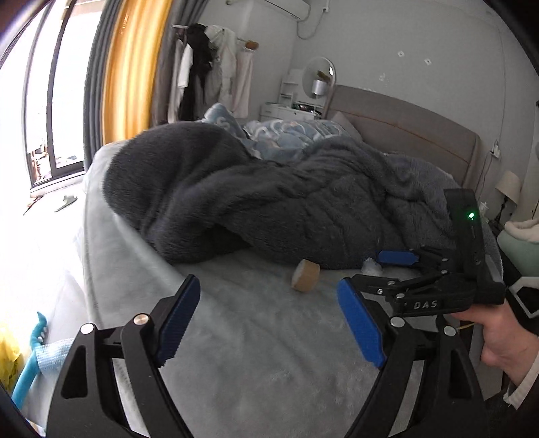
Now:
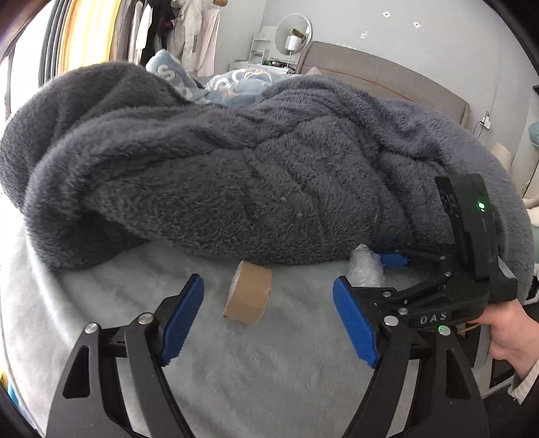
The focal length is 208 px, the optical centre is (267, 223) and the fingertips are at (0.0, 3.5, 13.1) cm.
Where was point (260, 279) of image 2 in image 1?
[313, 270]
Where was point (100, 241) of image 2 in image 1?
[210, 246]
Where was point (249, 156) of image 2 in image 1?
[303, 202]
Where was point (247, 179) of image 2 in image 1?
[305, 216]
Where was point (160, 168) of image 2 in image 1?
[266, 207]
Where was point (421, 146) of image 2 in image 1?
[412, 192]
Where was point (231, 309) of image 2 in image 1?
[299, 281]
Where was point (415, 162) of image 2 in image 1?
[409, 203]
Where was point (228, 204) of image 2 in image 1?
[297, 228]
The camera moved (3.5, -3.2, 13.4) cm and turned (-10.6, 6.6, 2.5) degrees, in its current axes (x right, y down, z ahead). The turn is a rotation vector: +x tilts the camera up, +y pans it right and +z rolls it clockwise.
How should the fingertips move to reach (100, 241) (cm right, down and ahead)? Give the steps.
Match in image 1: (210, 246)
Lens distortion: too large to triangulate
Depth ≈ 12.7 cm
Right of the camera ≈ -13.5 cm
Down from the camera ≈ 1.4 cm
From the fingertips = (right, down, depth) − fingertips = (-13.5, 1.4, 12.7) − (0.0, 3.5, 13.1) = (-13.5, -2.1, -0.4) cm
Between the fingers? no
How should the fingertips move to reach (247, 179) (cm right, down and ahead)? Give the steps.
Match in image 1: (305, 216)
Lens distortion: small
Corrected for the turn = (305, 216) rotated by (10.6, -6.6, -2.5) degrees = (280, 176)
Shift in x = 280 − 247 = 33 px
Pixels from centre = 280 − 267 = 13 px
Depth = (focal length × move right − pixels from centre × move ahead) / shift = (208 × 3.5 − 13 × 13.4) / 33 = (728 − 174.2) / 33 = 553.8 / 33 = 16.8 cm
Right of the camera = (x − centre x) × depth / focal length = (247 − 267) × 16.8 / 208 = -1.6 cm
Down from the camera = (y − centre y) × depth / focal length = (179 − 223) × 16.8 / 208 = -3.6 cm
From the fingertips = (right, down, depth) − fingertips = (-1.6, -3.6, 16.8) − (0.0, 3.5, 13.1) = (-1.6, -7.1, 3.7) cm
Between the fingers? no
